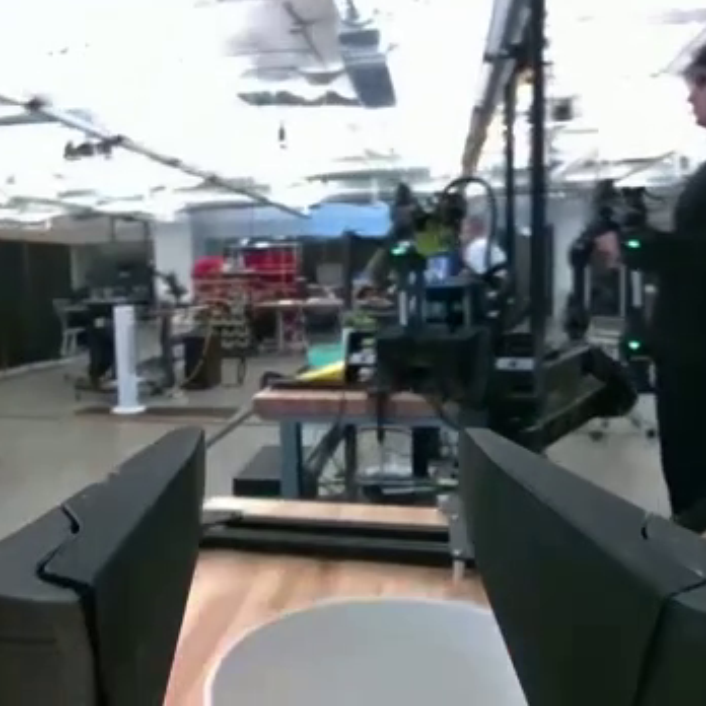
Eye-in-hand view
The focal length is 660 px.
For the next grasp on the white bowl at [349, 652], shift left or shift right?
Right, that's it.
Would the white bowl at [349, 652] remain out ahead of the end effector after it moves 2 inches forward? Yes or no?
Yes.
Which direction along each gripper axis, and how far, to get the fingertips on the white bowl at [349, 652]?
Move 0.7 inches to the right, 6.6 inches down and 5.0 inches forward.
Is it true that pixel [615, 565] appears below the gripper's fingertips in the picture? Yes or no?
Yes.
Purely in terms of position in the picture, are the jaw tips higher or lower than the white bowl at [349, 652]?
The jaw tips are higher in the picture.
